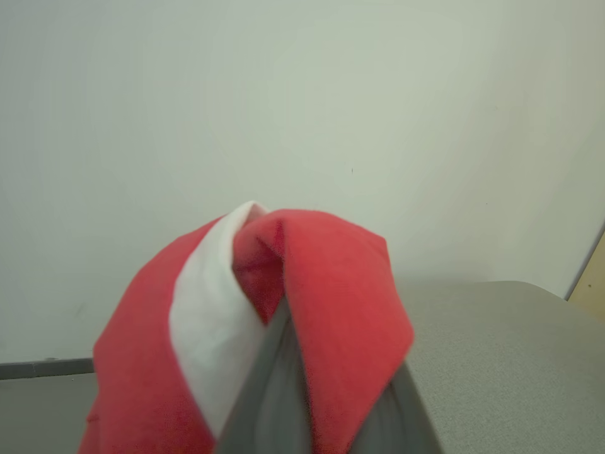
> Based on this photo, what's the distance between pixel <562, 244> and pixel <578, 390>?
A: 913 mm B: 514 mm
A
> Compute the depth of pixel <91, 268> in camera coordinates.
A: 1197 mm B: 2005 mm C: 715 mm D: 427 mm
C
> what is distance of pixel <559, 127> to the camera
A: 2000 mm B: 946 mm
B
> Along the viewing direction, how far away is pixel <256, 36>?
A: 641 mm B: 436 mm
A
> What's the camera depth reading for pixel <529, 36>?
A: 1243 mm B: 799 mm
B
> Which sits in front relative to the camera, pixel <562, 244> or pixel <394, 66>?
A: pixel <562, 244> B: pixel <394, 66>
B
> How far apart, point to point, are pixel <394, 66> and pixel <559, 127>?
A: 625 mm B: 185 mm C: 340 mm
A
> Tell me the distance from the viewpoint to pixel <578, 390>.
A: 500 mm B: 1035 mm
A
